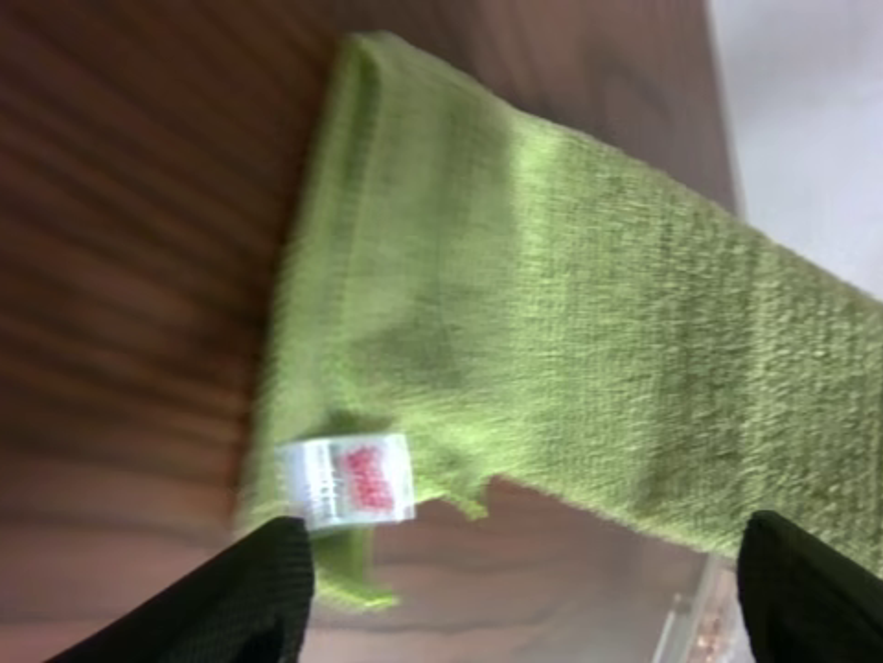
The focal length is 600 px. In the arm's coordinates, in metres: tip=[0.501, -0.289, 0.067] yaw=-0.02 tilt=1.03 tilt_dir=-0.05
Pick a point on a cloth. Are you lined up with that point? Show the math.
Cloth: pixel (536, 314)
Where the gripper would land if it went straight down: (222, 409)
Gap right in the picture ≈ 0.065 m
Gap up in the picture ≈ 0.006 m
Picture right, in the arm's axes = (cos(yaw), sin(yaw)) = (cos(-0.02), sin(-0.02)) = (1.000, -0.020)
Picture up, in the arm's axes = (-sin(yaw), cos(yaw)) = (0.020, 1.000)
Move = gap right × picture right + gap up × picture up = 0.065 × (1.000, -0.020) + 0.006 × (0.020, 1.000) = (0.065, 0.005) m
Target = tip + move = (0.501, -0.289) + (0.065, 0.005) = (0.566, -0.284) m
Length of the move = √(0.065² + 0.005²) = 0.065 m
Lined up (within 0.02 m)? 0.065 ≥ 0.02, so no
